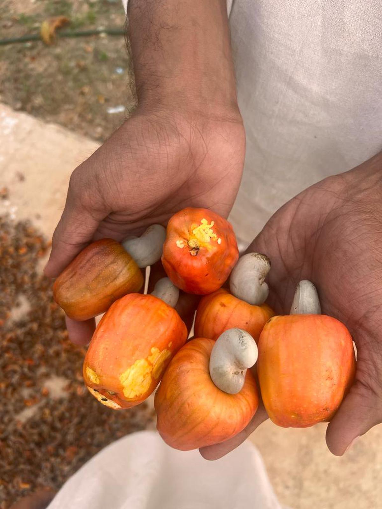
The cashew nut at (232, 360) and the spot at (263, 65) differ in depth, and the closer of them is the cashew nut at (232, 360).
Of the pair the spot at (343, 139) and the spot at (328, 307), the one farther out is the spot at (343, 139).
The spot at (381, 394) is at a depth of 0.440m.
